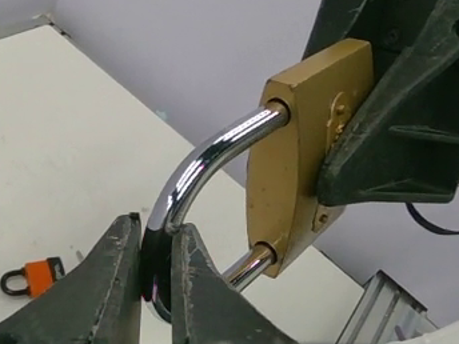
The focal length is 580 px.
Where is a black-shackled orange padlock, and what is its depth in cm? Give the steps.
Pixel: (39, 272)
Edges: (4, 293), (62, 265)
Apparent span = sqrt((62 - 4)^2 + (293 - 265)^2) = 64 px
Real span: about 7.1 cm
Depth = focal length * real span / apparent span = 580 * 7.1 / 64 = 64.3 cm
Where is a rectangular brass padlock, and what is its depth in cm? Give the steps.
Pixel: (322, 88)
Edges: (272, 276), (327, 48)
Apparent span = sqrt((327 - 272)^2 + (276 - 48)^2) = 235 px
Real span: about 7.2 cm
Depth = focal length * real span / apparent span = 580 * 7.2 / 235 = 17.8 cm
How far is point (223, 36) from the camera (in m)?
0.906
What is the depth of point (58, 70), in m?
0.952
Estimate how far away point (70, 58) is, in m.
0.987
